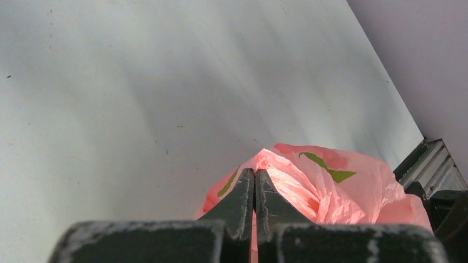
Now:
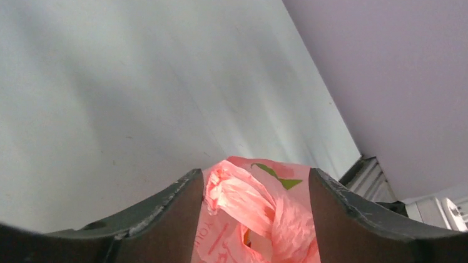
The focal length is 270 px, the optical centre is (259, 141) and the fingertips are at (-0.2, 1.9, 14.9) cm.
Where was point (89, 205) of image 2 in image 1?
[146, 193]
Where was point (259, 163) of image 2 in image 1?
[308, 152]
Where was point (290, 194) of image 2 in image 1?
[341, 189]
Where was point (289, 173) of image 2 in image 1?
[342, 164]
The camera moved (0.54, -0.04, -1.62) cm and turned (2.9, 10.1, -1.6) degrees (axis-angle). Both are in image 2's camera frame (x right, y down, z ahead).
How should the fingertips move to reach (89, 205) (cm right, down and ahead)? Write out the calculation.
Match in image 1: (146, 193)
Lens distortion: small
With the camera's turn undone = (146, 193) rotated by (-2.9, -10.1, 1.6) degrees = (81, 209)
Parallax in x = 81 - 89 = -8 px, too small to triangulate
Estimated depth ~ 27.9 cm
Right of the camera ~ -17.8 cm
Down from the camera ~ 6.7 cm
Offset = (right, down, depth) - fingertips = (-17.8, 6.7, 27.9) - (-0.2, 1.9, 14.9) = (-17.6, 4.8, 13.0) cm
Would the fingertips close on that exact spot? no
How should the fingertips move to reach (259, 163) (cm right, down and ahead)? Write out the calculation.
Match in image 1: (308, 152)
Lens distortion: small
With the camera's turn undone = (308, 152) rotated by (-2.9, -10.1, 1.6) degrees = (259, 166)
Parallax in y = 166 - 163 = 3 px, too small to triangulate
Estimated depth ~ 23.5 cm
Right of the camera = (x - centre x) * depth / focal length = (259 - 259) * 23.5 / 270 = 0.0 cm
Down from the camera = (y - centre y) * depth / focal length = (163 - 141) * 23.5 / 270 = 1.9 cm
Offset = (right, down, depth) - fingertips = (0.0, 1.9, 23.5) - (-0.2, 1.9, 14.9) = (0.2, 0.0, 8.6) cm
Would the fingertips close on that exact spot? no
